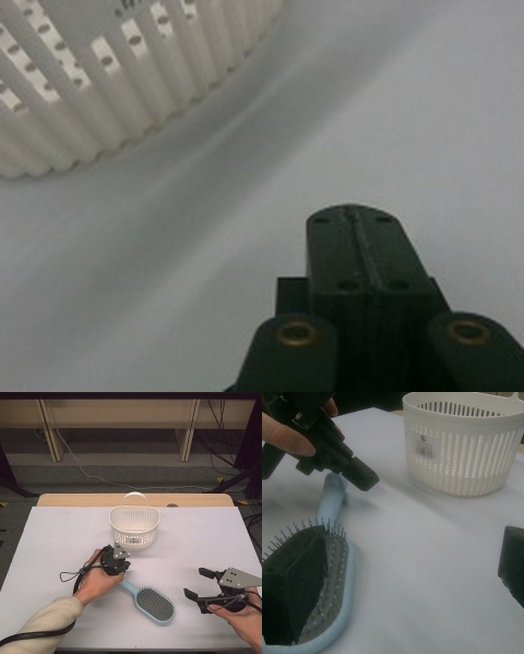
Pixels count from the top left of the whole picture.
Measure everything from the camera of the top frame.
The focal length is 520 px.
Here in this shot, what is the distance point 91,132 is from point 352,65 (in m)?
0.086

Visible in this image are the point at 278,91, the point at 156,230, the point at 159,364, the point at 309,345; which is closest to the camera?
the point at 309,345

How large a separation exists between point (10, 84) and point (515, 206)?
130 mm

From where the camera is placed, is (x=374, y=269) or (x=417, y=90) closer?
(x=374, y=269)

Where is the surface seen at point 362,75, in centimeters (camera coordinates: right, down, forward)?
(3.3, -4.0, 17.1)

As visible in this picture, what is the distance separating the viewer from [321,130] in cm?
16.1

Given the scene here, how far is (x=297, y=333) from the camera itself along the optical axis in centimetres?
7.0

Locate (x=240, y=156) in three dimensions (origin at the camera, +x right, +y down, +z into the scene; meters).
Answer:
(-0.006, -0.012, 0.161)

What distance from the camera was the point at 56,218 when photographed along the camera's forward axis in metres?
0.158

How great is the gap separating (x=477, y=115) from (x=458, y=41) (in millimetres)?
32

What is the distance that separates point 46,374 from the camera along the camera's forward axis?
0.135m

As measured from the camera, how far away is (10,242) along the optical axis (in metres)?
0.156

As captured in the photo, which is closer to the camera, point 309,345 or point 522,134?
point 309,345

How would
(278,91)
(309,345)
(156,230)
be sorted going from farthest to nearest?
1. (278,91)
2. (156,230)
3. (309,345)

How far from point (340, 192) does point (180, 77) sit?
55 millimetres

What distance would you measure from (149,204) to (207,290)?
34mm

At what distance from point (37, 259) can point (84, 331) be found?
28mm

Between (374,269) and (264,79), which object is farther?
(264,79)

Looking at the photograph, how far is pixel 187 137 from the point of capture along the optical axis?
16.6 centimetres

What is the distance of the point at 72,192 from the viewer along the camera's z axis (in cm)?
16.2

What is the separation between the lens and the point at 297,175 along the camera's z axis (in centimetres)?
15.4

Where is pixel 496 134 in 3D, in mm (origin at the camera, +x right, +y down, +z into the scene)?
(71, -18, 152)

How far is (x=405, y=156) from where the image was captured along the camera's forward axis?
152 millimetres
